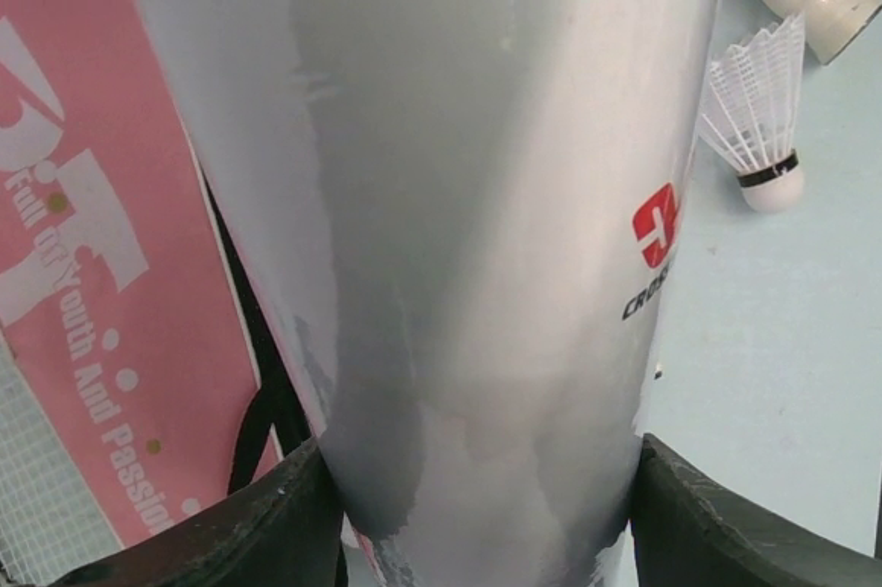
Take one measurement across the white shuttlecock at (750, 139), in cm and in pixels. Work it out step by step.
Real size ≈ 7.1 cm
Endpoints: (750, 38), (750, 206)
Size in pixels = 206 - 38 = 168 px
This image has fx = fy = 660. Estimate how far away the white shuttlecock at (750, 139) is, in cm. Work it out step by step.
Depth = focal length · real size / size in pixels = 660 · 7.1 / 168 = 27.9 cm
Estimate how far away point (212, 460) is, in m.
0.351
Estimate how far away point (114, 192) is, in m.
0.358
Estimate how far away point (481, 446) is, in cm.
8.8
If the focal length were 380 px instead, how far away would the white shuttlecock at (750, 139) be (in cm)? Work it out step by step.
Depth = focal length · real size / size in pixels = 380 · 7.1 / 168 = 16.1 cm
